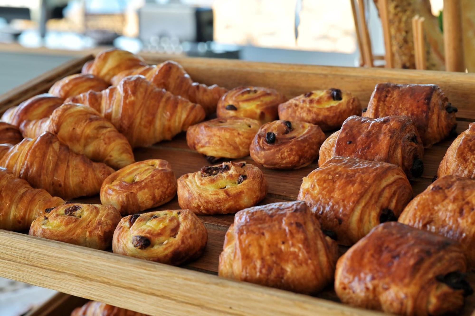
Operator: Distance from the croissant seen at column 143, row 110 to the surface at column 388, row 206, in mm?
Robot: The estimated distance from the croissant seen at column 143, row 110 to the surface at column 388, row 206 is 272mm.
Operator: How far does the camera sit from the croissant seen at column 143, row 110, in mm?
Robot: Measured from the camera, the croissant seen at column 143, row 110 is 710mm away.
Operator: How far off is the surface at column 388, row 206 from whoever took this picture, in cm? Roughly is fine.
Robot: Looking through the camera, the surface at column 388, row 206 is about 53cm away.
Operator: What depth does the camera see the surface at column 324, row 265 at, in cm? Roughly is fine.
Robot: The surface at column 324, row 265 sits 49cm from the camera.
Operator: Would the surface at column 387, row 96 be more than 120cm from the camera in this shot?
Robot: no
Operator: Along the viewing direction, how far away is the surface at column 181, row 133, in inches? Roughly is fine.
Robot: From where the picture was taken, the surface at column 181, row 133 is about 30in away.
